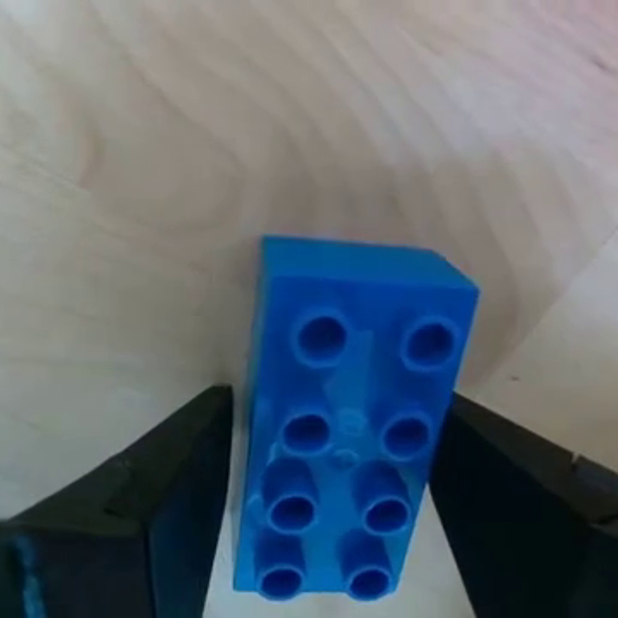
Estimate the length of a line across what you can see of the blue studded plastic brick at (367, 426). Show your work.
True size ≈ 2.9 cm
Opposite edges: (250, 415), (438, 433)
Apparent size = √((438 - 250)² + (433 - 415)²) = 189 px
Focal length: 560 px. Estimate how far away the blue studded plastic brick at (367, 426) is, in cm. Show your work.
Distance from the camera = focal length × true size / apparent size = 560 × 2.9 / 189 = 8.6 cm
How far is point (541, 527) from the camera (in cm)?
6.5
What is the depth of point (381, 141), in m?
0.090
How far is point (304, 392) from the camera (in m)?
0.084
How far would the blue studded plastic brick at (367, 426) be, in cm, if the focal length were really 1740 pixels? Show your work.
Distance from the camera = focal length × true size / apparent size = 1740 × 2.9 / 189 = 26.7 cm
